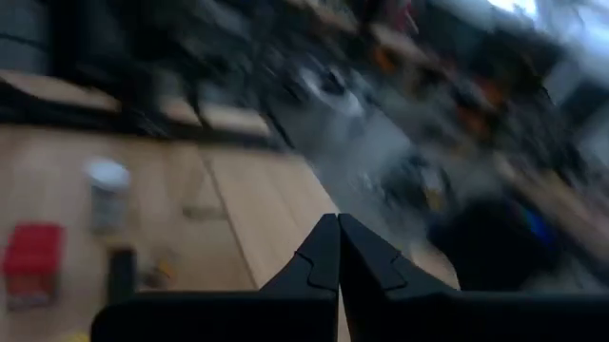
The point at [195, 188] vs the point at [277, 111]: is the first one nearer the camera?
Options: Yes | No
Yes

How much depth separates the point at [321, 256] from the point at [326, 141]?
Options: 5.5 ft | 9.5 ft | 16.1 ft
9.5 ft

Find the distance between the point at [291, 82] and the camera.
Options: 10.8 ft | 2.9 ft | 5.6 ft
10.8 ft

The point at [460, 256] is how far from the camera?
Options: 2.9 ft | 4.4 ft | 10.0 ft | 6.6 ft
6.6 ft

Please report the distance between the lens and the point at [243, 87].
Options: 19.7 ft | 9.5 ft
9.5 ft

